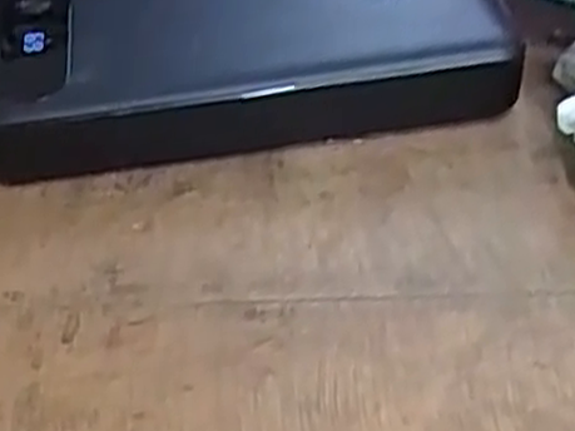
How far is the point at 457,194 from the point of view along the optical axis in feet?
0.905

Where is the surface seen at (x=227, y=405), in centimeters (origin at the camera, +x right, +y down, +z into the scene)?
(-1.4, 4.3, 22.8)

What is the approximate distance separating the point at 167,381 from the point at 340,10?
119 mm

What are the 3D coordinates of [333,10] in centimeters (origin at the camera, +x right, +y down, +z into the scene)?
(1.3, -5.8, 28.7)

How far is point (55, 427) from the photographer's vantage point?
22.6 centimetres

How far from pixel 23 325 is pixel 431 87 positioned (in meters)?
0.128

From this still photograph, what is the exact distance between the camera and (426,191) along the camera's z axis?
0.278 m

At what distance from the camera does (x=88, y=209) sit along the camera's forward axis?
27.6 cm

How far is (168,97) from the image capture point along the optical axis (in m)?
0.273

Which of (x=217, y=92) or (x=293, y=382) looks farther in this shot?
(x=217, y=92)

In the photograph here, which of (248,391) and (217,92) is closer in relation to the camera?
(248,391)

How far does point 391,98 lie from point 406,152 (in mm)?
16

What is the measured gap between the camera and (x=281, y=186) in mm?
279

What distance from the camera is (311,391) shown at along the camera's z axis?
0.231 meters

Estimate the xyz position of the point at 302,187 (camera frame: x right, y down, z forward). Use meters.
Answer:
(0.004, -0.008, 0.278)

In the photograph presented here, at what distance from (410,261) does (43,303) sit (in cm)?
9.4

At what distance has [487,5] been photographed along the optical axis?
296mm

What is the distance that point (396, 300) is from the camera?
0.816 feet

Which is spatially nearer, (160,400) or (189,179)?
(160,400)

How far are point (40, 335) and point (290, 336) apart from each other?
0.061 m
